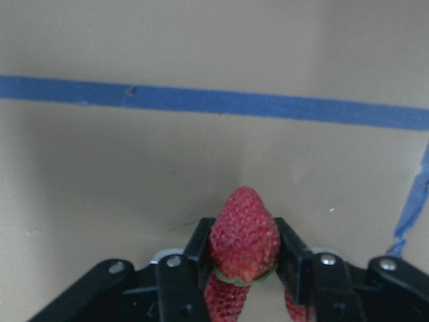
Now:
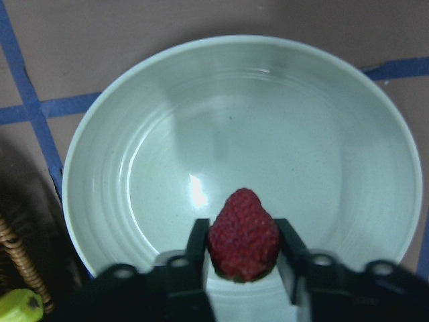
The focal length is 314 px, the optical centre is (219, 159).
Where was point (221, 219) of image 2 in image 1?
moved
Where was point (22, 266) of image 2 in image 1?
out of view
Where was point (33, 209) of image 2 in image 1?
out of view
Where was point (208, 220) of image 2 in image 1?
moved
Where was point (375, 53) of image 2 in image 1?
out of view
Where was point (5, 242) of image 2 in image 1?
out of view
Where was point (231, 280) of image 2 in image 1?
moved
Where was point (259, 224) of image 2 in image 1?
moved
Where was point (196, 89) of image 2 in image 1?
out of view
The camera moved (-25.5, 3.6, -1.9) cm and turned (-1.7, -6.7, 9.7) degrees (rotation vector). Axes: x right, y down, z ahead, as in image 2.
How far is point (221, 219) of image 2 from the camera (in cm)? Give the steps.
Same point in image 1: it moved, so can't triangulate
Depth by eye ≈ 14.3 cm
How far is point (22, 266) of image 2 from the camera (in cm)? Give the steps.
Same point in image 1: out of view, so can't triangulate
Depth by eye ≈ 17.7 cm
